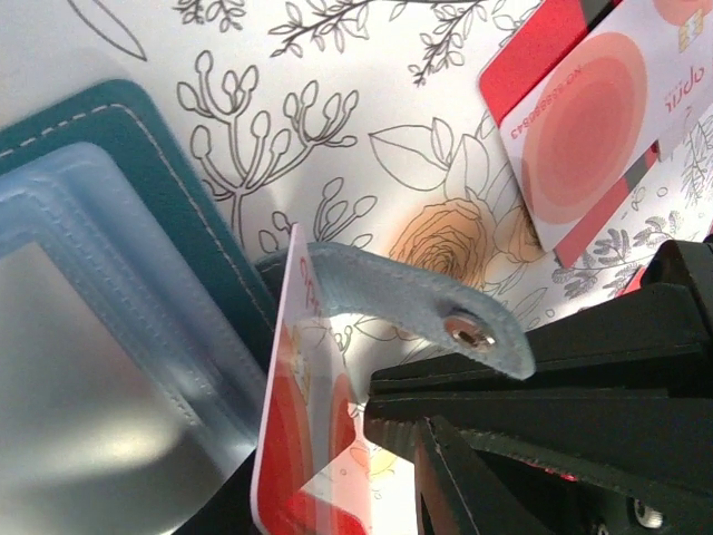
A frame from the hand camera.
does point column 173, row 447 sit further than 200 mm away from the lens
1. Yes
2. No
2. No
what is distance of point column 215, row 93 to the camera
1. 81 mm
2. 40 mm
1. 81 mm
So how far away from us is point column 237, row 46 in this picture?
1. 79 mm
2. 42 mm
1. 79 mm
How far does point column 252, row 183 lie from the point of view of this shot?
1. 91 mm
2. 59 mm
1. 91 mm
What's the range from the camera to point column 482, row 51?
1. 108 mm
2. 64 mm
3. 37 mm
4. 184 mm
1. 108 mm
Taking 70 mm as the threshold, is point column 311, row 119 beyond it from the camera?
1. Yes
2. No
1. Yes
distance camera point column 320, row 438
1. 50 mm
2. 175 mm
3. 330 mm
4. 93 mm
4. 93 mm
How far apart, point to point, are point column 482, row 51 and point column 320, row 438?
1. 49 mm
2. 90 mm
2. 90 mm
